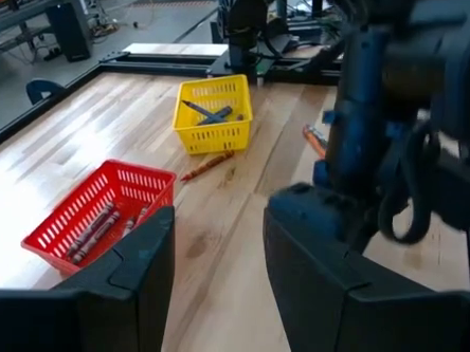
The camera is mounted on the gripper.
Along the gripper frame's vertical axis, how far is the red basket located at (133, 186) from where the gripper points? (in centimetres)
Move the gripper 12.5 centimetres down.
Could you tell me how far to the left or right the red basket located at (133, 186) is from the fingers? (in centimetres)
Close to 8.7 centimetres left.
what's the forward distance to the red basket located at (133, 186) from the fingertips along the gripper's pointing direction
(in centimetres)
31.5 centimetres forward.
